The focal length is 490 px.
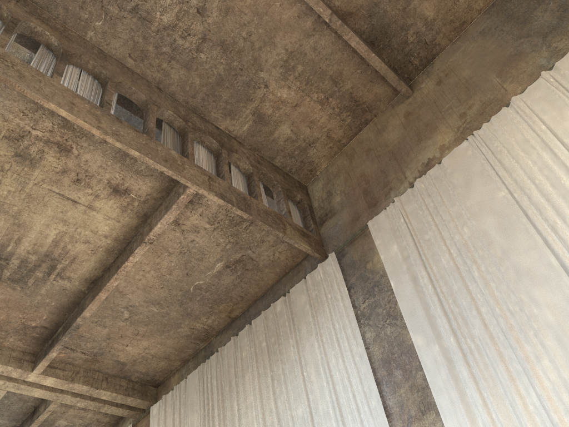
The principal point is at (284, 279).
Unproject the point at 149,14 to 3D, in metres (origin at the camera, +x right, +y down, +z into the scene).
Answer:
(-2.59, -5.06, 9.34)

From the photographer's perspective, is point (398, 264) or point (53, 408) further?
point (53, 408)

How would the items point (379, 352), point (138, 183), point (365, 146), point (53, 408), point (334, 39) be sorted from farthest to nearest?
point (53, 408) → point (365, 146) → point (334, 39) → point (138, 183) → point (379, 352)

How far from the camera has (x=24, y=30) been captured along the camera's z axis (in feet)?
28.1

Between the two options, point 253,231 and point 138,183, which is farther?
point 253,231

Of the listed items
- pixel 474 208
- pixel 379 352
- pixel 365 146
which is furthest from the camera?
pixel 365 146

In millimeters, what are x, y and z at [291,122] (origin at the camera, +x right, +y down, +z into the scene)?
(163, -3694, 11457)

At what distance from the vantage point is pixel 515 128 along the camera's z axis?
8272 millimetres

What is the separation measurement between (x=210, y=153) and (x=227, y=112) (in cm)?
103

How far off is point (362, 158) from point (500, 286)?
525 cm

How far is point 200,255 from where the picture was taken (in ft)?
36.6

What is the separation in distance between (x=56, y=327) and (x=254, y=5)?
28.6 ft

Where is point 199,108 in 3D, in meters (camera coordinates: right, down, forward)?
(-1.89, -3.81, 10.87)

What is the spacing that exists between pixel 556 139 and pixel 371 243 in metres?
3.79

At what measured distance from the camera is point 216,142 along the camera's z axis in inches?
423

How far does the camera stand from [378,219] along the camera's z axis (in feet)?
32.8

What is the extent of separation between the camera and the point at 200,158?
34.5ft

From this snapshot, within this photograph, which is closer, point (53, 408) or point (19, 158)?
point (19, 158)

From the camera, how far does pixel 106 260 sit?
35.6 feet

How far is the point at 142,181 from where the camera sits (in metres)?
9.47

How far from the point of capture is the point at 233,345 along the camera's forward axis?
1227 centimetres

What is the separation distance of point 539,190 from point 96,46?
8523mm

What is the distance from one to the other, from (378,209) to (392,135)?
6.19 feet
